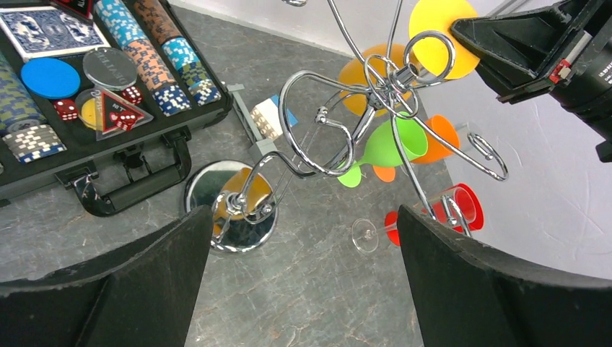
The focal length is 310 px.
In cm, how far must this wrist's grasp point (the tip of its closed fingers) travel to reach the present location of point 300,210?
39.2

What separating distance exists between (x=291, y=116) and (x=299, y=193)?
13.9 centimetres

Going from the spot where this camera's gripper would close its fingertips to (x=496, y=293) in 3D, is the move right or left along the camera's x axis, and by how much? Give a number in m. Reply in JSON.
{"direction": "right", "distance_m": 0.045}

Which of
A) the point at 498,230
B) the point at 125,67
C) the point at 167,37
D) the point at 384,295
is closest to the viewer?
the point at 125,67

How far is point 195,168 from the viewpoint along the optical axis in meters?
0.458

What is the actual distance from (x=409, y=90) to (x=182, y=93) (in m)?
0.314

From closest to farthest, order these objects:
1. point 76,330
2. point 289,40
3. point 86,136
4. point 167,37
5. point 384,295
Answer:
1. point 76,330
2. point 86,136
3. point 167,37
4. point 384,295
5. point 289,40

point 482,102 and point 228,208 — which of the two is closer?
point 228,208

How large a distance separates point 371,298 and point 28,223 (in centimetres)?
49.7

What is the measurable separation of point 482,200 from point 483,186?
38 mm

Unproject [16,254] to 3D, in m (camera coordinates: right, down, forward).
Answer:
(-0.300, 0.082, 0.316)

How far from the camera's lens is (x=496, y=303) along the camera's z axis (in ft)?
0.234

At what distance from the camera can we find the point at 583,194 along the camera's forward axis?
26.68 inches

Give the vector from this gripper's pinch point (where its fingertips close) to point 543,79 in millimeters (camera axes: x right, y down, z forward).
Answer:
(189, -95, 99)

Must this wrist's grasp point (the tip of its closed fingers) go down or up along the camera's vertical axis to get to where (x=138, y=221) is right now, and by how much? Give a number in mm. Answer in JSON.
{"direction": "down", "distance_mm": 41}

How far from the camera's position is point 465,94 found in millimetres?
887

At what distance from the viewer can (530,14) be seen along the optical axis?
0.263 metres

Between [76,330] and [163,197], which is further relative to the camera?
[163,197]

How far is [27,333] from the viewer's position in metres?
0.053

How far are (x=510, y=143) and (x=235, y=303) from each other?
0.762 m

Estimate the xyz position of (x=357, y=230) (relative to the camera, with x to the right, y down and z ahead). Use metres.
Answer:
(0.089, 0.108, 0.596)

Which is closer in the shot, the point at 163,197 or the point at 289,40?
the point at 163,197

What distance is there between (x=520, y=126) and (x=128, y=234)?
34.16 inches

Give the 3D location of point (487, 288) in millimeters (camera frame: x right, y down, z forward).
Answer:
(43, 28, 75)

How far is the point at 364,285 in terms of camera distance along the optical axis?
557mm

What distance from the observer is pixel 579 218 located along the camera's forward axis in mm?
684

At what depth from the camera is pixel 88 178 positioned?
0.341 metres
